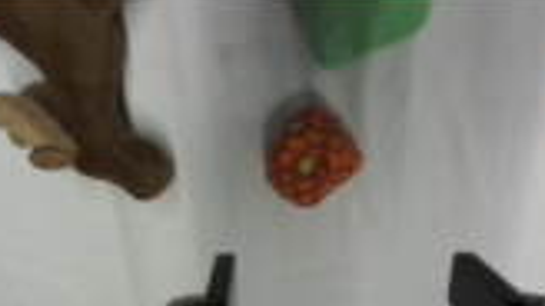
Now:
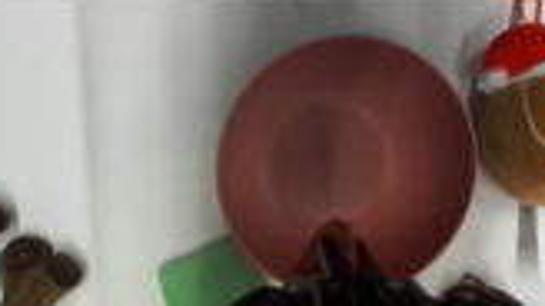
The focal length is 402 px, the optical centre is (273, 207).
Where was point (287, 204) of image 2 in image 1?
out of view
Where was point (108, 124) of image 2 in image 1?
out of view
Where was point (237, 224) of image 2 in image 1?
out of view
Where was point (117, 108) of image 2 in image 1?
out of view
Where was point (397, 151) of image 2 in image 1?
out of view
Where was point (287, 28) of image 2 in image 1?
out of view
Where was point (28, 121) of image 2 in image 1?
out of view
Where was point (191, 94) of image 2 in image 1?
out of view
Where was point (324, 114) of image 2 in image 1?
out of view
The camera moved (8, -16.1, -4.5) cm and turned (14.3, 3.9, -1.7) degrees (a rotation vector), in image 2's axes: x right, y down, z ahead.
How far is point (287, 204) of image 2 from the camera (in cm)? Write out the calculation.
Same point in image 1: out of view, so can't triangulate
Estimated depth: about 32.5 cm
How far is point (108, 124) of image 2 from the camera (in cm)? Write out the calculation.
Same point in image 1: out of view, so can't triangulate
Estimated depth: about 31.3 cm
